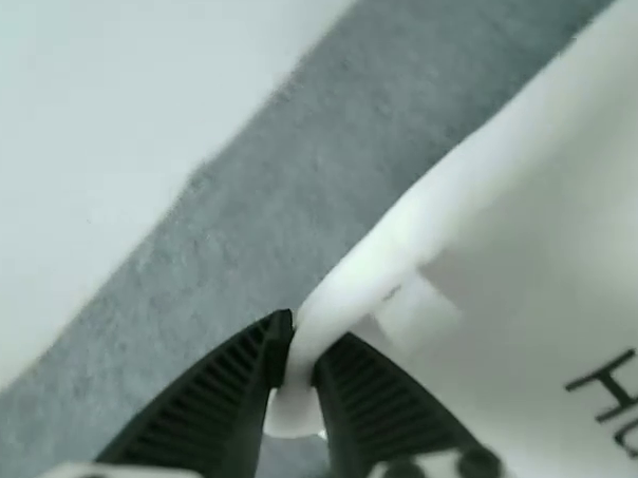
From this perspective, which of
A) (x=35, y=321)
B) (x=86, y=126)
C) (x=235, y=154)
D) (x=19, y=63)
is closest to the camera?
(x=19, y=63)

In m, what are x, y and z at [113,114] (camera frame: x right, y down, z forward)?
(-0.127, -0.077, 0.298)

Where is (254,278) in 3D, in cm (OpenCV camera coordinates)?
(-4.0, 2.4, 29.6)

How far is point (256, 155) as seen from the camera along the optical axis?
31.9 cm

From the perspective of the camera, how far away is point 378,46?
282mm

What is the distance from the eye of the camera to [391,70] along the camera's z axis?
0.274 metres

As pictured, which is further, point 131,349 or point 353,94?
point 131,349

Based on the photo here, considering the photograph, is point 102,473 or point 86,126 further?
point 86,126

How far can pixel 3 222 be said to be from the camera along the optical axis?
0.322 metres

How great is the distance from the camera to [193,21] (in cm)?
27.7

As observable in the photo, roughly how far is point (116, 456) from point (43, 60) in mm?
248

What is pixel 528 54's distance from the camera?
0.230 m

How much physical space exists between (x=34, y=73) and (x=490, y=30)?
0.242 metres

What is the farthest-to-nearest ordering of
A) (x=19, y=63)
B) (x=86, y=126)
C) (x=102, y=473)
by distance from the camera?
(x=86, y=126) → (x=19, y=63) → (x=102, y=473)

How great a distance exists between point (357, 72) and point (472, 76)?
72 millimetres

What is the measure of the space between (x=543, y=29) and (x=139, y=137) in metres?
0.244

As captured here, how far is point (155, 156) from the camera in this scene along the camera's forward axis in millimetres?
333

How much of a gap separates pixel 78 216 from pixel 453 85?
26.6 cm

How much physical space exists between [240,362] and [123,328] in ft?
0.918

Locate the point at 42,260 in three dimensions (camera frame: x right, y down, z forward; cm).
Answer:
(-20.5, 1.6, 35.6)

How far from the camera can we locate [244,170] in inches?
12.67

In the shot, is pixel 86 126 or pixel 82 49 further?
pixel 86 126

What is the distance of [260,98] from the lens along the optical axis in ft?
1.073
